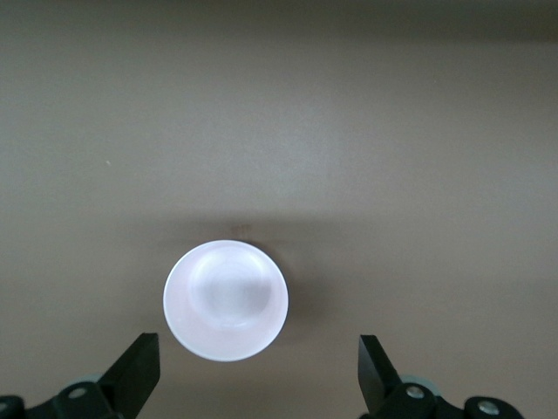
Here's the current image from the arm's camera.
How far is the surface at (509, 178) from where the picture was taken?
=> about 14.7 inches
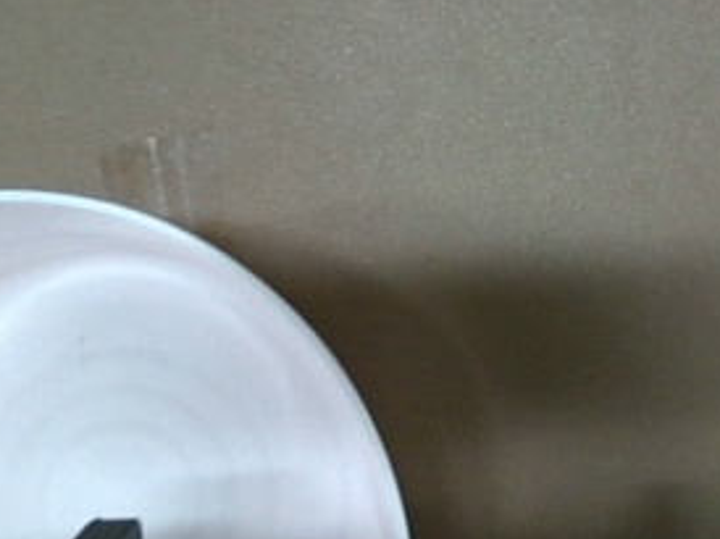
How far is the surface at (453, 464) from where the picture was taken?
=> about 7.7 inches
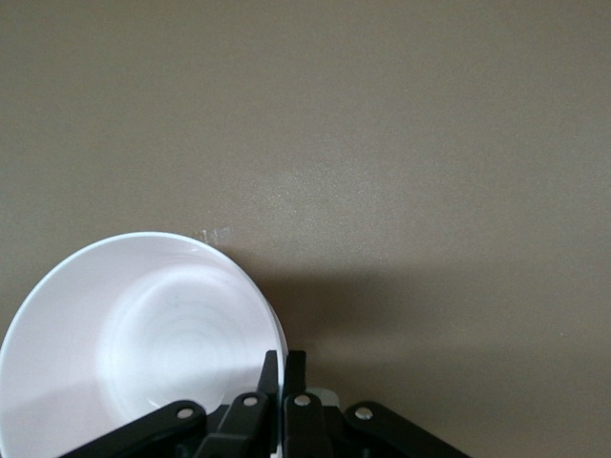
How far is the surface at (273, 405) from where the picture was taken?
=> about 4.9 inches
